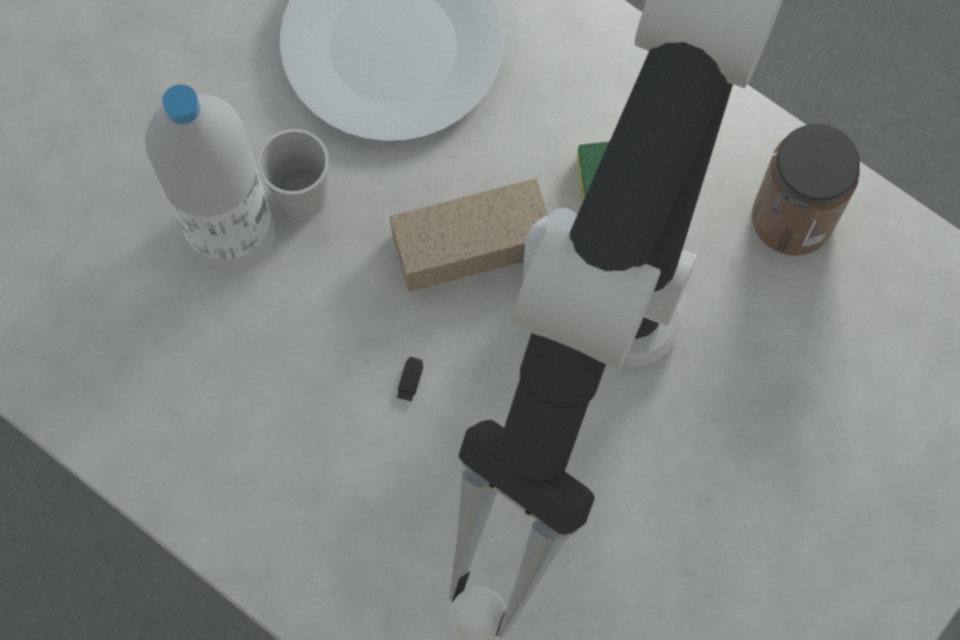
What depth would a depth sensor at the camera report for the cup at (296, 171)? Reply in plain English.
I'd say 1.76 m.
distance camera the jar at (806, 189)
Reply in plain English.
It's roughly 1.61 m from the lens.
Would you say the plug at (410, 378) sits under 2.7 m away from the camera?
yes
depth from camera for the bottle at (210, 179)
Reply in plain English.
The bottle at (210, 179) sits about 1.53 m away.
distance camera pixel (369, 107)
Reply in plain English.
It's 1.79 m away.
